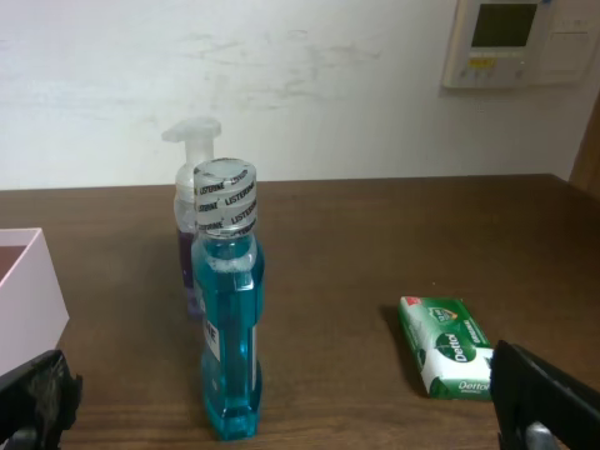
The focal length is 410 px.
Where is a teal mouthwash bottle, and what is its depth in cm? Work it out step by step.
Position in the image: (226, 249)
Endpoints: (198, 299), (261, 299)
Size in the image = 261 − 198 = 63 px
Real size ≈ 3.4 cm
Depth = focal length × real size / size in the image = 410 × 3.4 / 63 = 22.1 cm
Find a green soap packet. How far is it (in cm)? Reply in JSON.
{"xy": [451, 349], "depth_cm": 28.9}
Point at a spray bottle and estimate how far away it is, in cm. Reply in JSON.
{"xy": [194, 131], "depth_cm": 56.6}
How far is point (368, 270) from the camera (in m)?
0.430
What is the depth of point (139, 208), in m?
0.557
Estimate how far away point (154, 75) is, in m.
0.552
